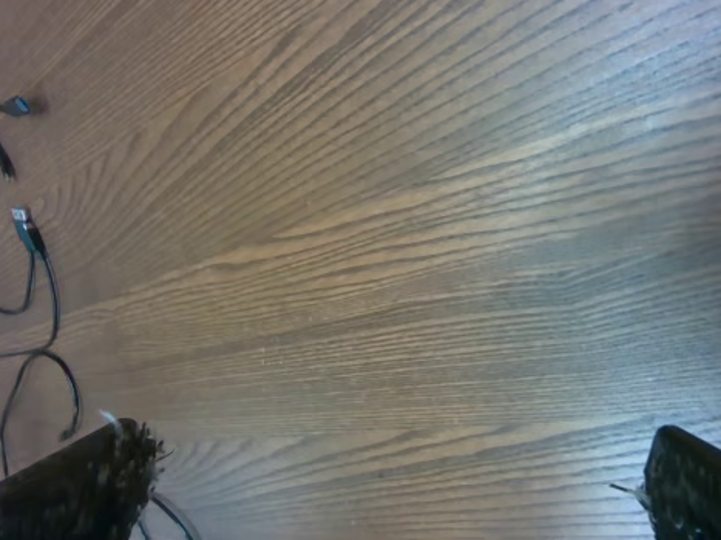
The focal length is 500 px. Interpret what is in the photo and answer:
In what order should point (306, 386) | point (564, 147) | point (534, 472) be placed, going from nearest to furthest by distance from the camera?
point (564, 147)
point (534, 472)
point (306, 386)

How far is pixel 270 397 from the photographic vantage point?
43.4 centimetres

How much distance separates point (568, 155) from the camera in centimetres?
25.1

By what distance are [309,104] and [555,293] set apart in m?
0.197

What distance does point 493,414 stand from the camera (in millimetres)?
318

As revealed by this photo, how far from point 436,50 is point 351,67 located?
5.7 centimetres

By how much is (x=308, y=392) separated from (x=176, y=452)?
0.219 m

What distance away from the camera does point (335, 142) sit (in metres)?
0.329

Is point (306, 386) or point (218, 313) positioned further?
point (218, 313)

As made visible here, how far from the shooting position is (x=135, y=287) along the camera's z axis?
499mm

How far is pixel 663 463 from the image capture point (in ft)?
0.281

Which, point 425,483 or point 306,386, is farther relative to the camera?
point 306,386

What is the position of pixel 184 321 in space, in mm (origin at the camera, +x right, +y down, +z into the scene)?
(-158, 47, 471)

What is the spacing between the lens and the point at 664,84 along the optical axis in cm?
21.9

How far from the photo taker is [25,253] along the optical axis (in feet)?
1.962

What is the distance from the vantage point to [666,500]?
0.084 m

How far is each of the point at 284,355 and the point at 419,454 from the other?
13.1cm

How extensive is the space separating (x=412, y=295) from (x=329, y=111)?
130 mm

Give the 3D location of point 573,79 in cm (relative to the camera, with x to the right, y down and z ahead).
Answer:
(10.7, -9.6, 24.1)

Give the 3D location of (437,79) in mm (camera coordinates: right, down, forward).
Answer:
(44, -108, 280)

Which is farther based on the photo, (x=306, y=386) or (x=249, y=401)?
(x=249, y=401)

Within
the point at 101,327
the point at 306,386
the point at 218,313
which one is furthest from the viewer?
the point at 101,327

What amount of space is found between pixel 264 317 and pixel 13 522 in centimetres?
34.6
